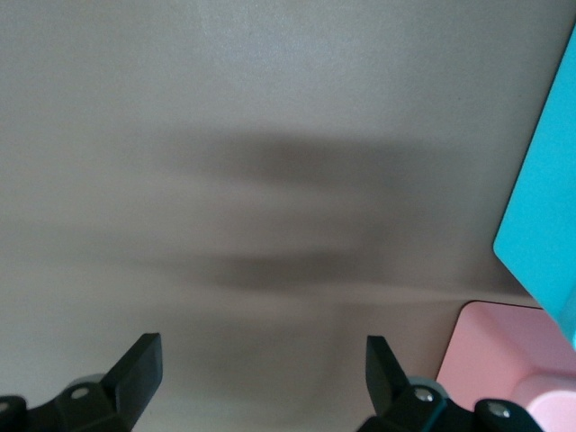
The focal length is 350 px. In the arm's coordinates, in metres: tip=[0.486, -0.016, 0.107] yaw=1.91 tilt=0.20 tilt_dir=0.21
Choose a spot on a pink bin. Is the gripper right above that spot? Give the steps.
Pink bin: at (493, 360)
Spot straight below the gripper: (278, 250)
Error right in the image ≈ 0.143 m
Error up in the image ≈ -0.055 m
Image right, in the arm's axes = (cos(yaw), sin(yaw)) = (cos(1.91), sin(1.91)) = (-0.333, 0.943)
Image up, in the arm's axes = (-sin(yaw), cos(yaw)) = (-0.943, -0.333)
Move = error right · image right + error up · image up = 0.143 · (-0.333, 0.943) + (-0.055) · (-0.943, -0.333) = (0.004, 0.153) m
Goal = tip + move = (0.486, -0.016) + (0.004, 0.153) = (0.490, 0.137) m
Length of the move = √(0.004² + 0.153²) = 0.153 m
Lined up (within 0.02 m)? 0.153 ≥ 0.02, so no
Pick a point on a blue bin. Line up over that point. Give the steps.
Blue bin: at (547, 189)
Spot straight below the gripper: (278, 250)
Error right in the image ≈ 0.166 m
Error up in the image ≈ 0.057 m
Image right, in the arm's axes = (cos(yaw), sin(yaw)) = (cos(1.91), sin(1.91)) = (-0.333, 0.943)
Image up, in the arm's axes = (-sin(yaw), cos(yaw)) = (-0.943, -0.333)
Move = error right · image right + error up · image up = 0.166 · (-0.333, 0.943) + 0.057 · (-0.943, -0.333) = (-0.109, 0.138) m
Goal = tip + move = (0.486, -0.016) + (-0.109, 0.138) = (0.377, 0.122) m
Length of the move = √((-0.109)² + 0.138²) = 0.176 m
Already lined up (within 0.02 m)? 0.176 ≥ 0.02, so no
